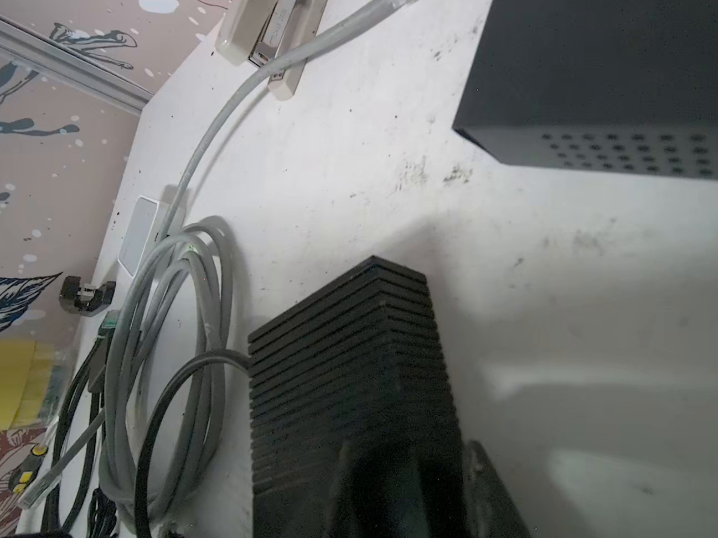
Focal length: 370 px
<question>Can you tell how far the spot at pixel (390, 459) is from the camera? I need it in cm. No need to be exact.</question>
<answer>It's 10 centimetres away.</answer>
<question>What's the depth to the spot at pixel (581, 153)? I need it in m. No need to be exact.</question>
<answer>Around 0.08 metres.</answer>
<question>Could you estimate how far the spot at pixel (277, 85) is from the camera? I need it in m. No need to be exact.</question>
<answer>It's 0.25 metres away.</answer>
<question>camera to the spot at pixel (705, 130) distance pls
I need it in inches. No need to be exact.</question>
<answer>Looks like 2 inches.</answer>
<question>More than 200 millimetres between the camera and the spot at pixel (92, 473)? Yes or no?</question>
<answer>yes</answer>
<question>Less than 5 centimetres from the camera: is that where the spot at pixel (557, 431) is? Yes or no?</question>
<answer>no</answer>
